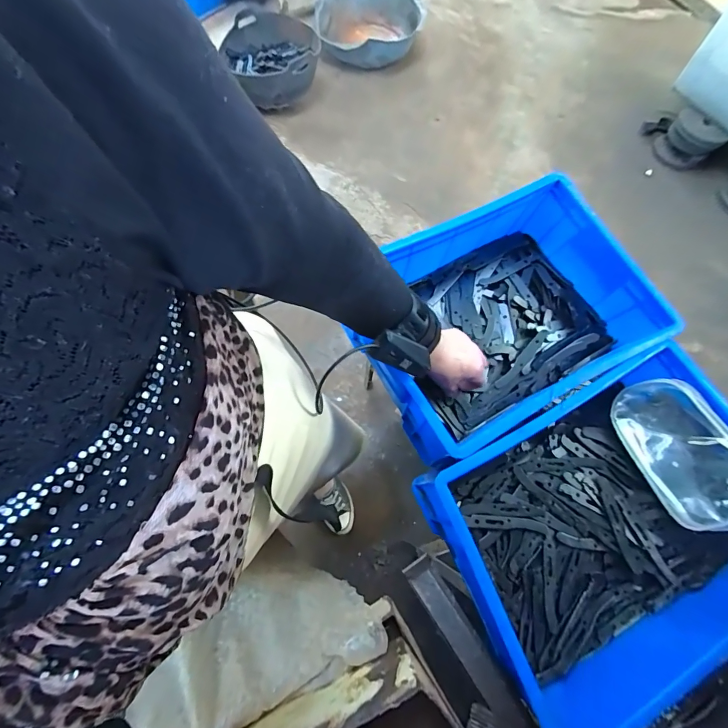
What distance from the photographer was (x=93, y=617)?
13.9 cm

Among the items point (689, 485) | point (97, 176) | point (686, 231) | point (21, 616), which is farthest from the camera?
point (686, 231)

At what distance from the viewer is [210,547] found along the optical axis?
0.173 meters

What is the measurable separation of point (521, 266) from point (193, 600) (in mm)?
676

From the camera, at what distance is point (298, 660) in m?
0.402

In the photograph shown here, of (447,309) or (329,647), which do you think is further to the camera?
(447,309)

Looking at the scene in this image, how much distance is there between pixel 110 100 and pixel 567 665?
2.107 feet

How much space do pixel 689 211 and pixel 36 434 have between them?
2177 mm

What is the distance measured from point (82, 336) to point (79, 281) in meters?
0.017

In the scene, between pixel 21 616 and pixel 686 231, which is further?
pixel 686 231

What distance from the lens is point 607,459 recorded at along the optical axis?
546 millimetres

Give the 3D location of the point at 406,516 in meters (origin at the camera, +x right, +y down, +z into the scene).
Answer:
(0.128, 0.461, 1.136)

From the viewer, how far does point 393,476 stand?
1.171 metres

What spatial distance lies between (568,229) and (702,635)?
0.559 metres

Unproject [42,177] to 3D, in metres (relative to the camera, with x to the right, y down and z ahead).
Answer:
(-0.079, -0.046, 0.092)

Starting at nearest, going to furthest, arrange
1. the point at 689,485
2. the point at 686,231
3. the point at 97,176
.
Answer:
the point at 97,176 → the point at 689,485 → the point at 686,231

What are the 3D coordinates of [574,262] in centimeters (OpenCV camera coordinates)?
(35.7, -17.3, 64.1)

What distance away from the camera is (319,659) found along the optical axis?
400mm

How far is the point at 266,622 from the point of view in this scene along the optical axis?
44.3 cm

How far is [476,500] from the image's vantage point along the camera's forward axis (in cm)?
52.0

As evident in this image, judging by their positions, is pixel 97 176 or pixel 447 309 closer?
pixel 97 176

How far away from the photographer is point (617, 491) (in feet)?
1.731

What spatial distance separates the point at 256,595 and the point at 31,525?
0.404 m
